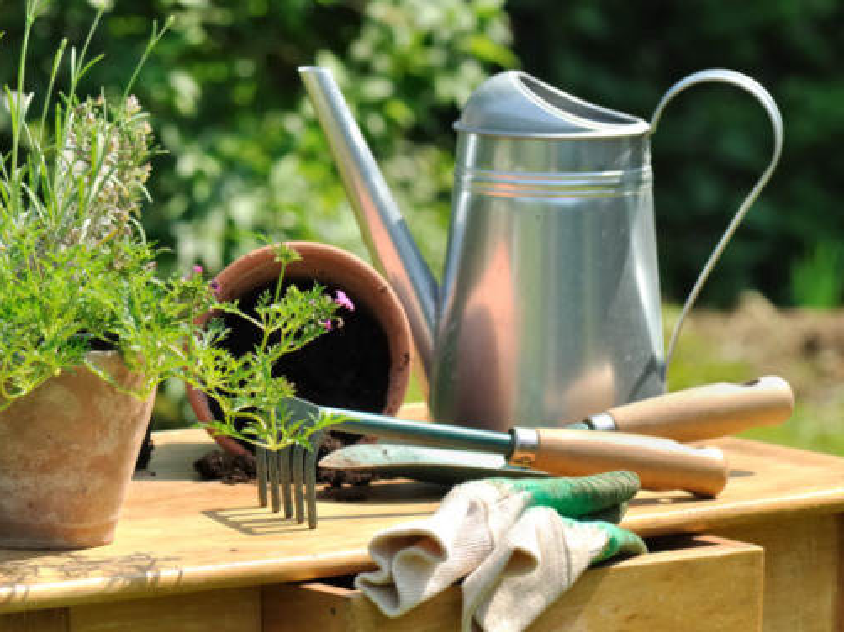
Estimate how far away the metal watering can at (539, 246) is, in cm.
357.2
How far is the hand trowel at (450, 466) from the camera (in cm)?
354.5
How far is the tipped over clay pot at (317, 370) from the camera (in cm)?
358.0
